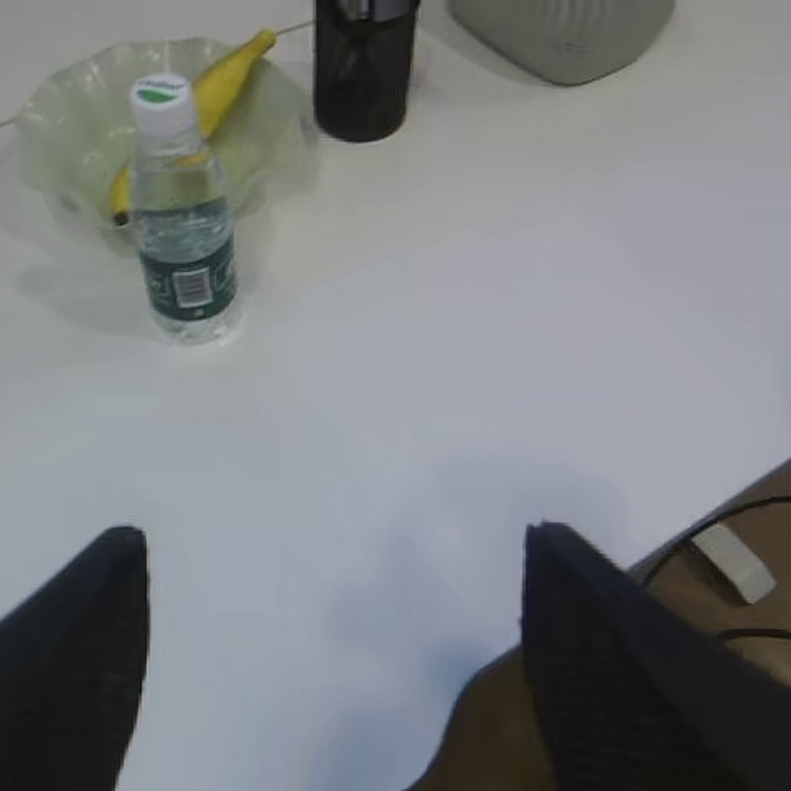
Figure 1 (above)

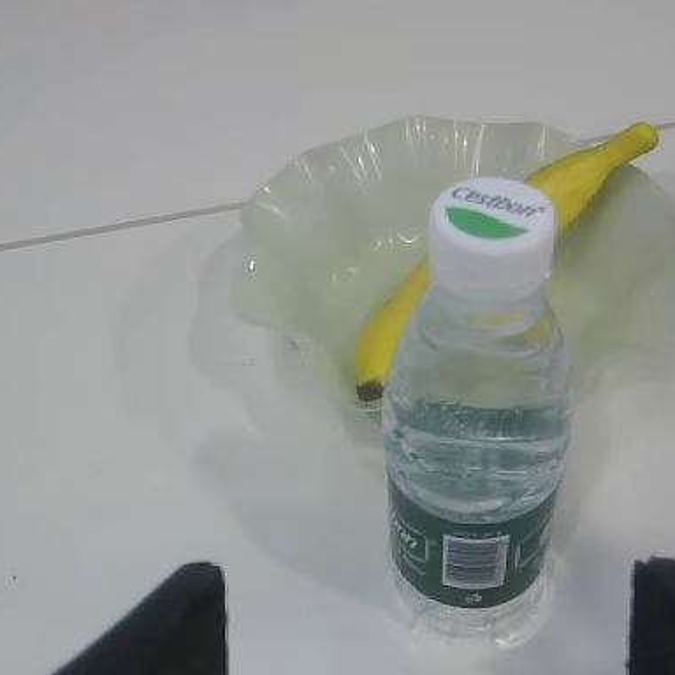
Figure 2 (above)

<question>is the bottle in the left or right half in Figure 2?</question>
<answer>Right.</answer>
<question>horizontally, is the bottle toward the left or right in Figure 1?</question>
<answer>Left.</answer>
